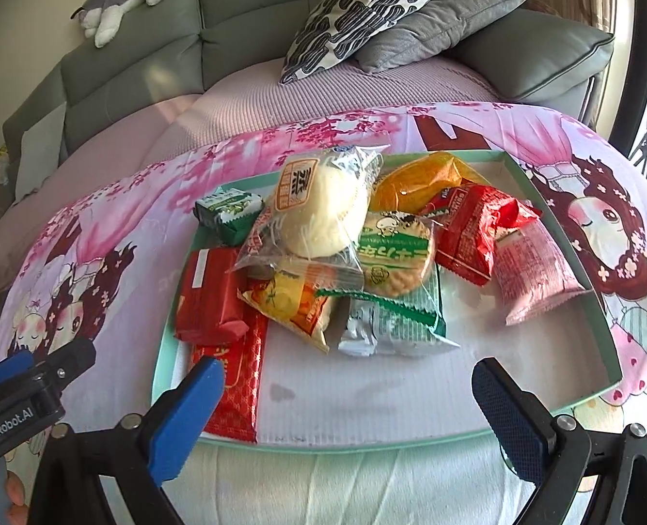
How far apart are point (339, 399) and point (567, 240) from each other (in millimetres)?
194

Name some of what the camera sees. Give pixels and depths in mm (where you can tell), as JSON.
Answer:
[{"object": "pink cartoon-printed cloth", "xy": [510, 128], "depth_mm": 309}, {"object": "clear plastic wrapper", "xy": [321, 215]}, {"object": "crinkled red foil packet", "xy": [474, 230], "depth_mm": 152}, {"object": "pale pink pouch", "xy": [532, 273], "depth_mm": 150}, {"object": "red rectangular biscuit pack", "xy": [210, 298], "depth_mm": 181}, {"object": "shallow mint-green cardboard tray", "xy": [578, 264], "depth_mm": 149}]

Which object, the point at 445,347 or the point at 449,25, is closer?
the point at 445,347

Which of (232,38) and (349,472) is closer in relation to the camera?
(349,472)

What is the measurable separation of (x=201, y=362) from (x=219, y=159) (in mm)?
349

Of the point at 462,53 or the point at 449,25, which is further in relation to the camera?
the point at 462,53

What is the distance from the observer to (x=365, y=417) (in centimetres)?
15.5

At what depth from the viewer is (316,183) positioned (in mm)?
152

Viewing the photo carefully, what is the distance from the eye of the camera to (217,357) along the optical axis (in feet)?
0.606

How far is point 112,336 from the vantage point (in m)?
0.231

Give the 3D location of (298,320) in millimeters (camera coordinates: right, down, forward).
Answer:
(-14, 34, 170)

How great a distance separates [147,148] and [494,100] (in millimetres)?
764

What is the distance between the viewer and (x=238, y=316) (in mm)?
180

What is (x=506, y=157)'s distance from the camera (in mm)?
236

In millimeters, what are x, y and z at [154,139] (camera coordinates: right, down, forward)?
(-444, -320, 637)

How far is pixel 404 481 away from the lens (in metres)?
0.125

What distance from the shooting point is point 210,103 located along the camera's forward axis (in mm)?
542

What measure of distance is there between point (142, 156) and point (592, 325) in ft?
2.664
